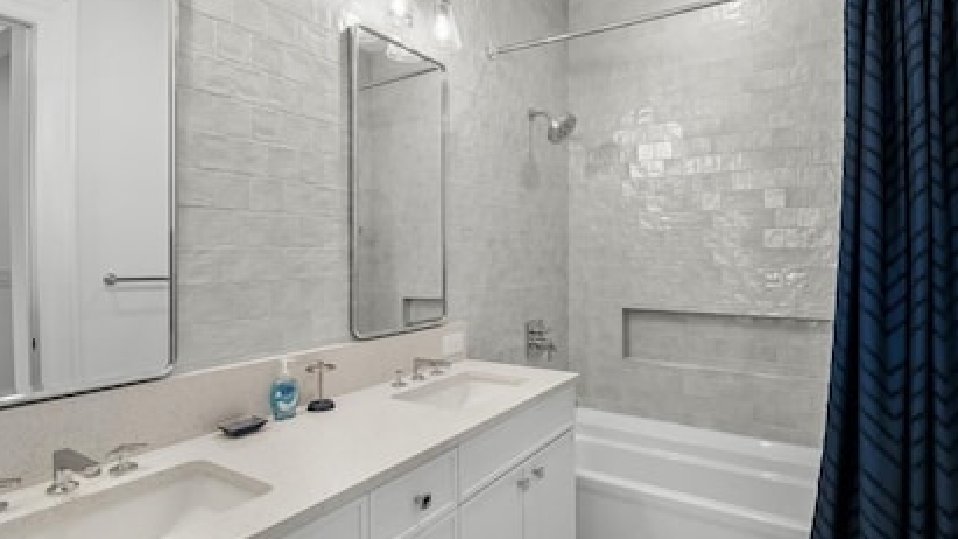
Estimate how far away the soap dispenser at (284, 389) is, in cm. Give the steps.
Edge pixels: (284, 358), (284, 420)
True span ≈ 16.2 cm
Apparent span = 420 - 358 = 62 px
Focal length ≈ 540 px
Depth = focal length * true span / apparent span = 540 * 16.2 / 62 = 141.1 cm
